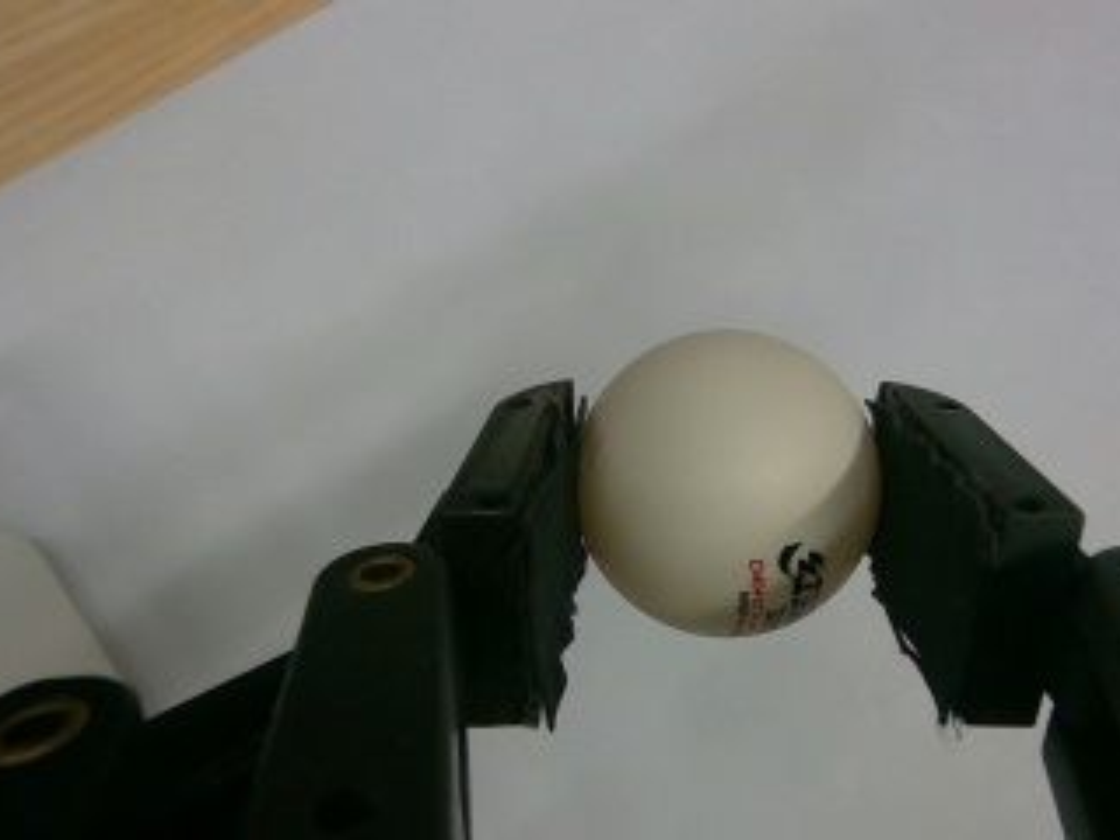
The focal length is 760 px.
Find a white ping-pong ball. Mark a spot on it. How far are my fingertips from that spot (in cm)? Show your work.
Where the fingertips would meet: at (719, 470), depth ≈ 11.4 cm
White ping-pong ball: at (729, 481), depth ≈ 8.7 cm
Ahead = object depth − fingertip depth = 8.7 − 11.4 = -2.7 cm
Right of the fingertips ≈ -0.1 cm
Down from the fingertips ≈ -0.1 cm
Total distance = √(ahead² + right² + down²) = √((-2.7)² + (-0.1)² + (-0.1)²) = 2.7 cm
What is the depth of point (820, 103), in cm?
27.1
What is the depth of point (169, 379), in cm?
22.9
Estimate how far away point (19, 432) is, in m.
0.222
